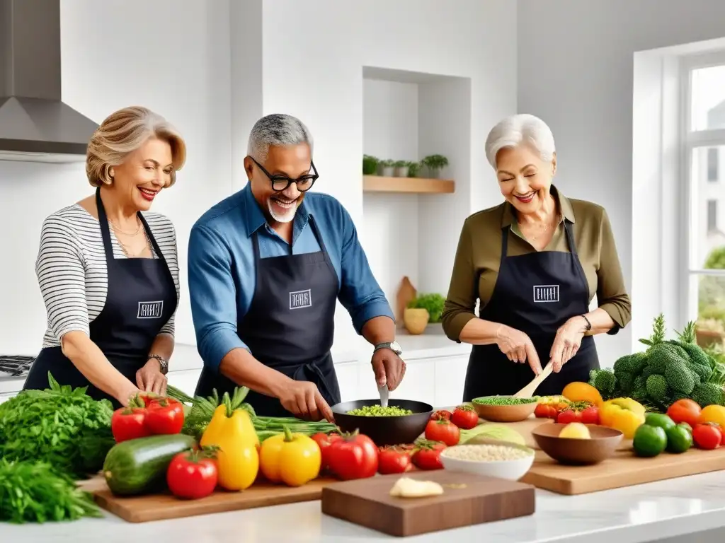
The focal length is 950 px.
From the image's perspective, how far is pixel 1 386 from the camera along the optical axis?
3467mm

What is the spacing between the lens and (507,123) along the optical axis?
2.84 meters

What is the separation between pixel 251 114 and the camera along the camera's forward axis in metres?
4.68

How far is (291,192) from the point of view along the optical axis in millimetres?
2529

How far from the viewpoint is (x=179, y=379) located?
3975mm

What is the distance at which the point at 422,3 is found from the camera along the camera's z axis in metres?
5.19

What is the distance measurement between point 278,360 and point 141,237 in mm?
528

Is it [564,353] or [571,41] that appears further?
[571,41]

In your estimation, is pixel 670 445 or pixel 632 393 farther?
pixel 632 393

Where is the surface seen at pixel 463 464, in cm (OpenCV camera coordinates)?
(19, 36, 180)

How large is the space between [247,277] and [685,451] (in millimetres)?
1209

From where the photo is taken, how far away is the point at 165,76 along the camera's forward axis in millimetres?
4621

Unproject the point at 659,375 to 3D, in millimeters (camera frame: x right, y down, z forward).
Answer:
(787, 275, 2525)

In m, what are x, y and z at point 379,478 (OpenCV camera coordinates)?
(0.03, 0.38, 1.77)

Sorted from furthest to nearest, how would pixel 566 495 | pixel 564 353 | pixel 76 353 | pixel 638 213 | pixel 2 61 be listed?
pixel 638 213, pixel 2 61, pixel 564 353, pixel 76 353, pixel 566 495

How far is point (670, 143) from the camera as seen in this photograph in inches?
192

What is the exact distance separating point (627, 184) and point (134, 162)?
3019 mm

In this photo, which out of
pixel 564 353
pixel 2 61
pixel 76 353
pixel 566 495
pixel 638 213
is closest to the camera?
pixel 566 495

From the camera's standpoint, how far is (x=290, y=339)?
2662 mm

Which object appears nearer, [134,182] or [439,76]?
[134,182]

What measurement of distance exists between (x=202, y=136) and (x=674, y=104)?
7.87ft

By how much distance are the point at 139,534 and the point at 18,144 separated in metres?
2.43

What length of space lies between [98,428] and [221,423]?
31cm
